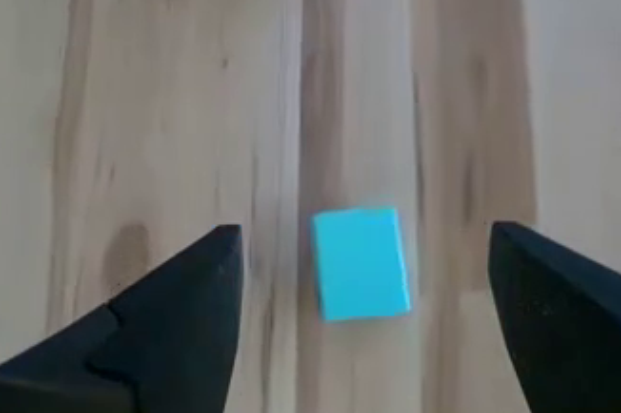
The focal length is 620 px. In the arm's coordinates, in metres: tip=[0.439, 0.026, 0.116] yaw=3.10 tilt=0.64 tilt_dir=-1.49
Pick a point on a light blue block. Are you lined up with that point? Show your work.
Light blue block: at (360, 246)
Spot straight below the gripper: (376, 279)
Gap right in the picture ≈ -0.005 m
Gap up in the picture ≈ 0.011 m
Picture right, in the arm's axes = (cos(yaw), sin(yaw)) = (cos(3.10), sin(3.10)) = (-0.999, 0.042)
Picture up, in the arm's axes = (-sin(yaw), cos(yaw)) = (-0.042, -0.999)
Move = gap right · picture right + gap up · picture up = -0.005 · (-0.999, 0.042) + 0.011 · (-0.042, -0.999) = (0.005, -0.011) m
Target = tip + move = (0.439, 0.026) + (0.005, -0.011) = (0.444, 0.015) m
Distance to move = √(0.005² + (-0.011)²) = 0.012 m
Lined up (within 0.02 m)? 0.012 < 0.02, so yes
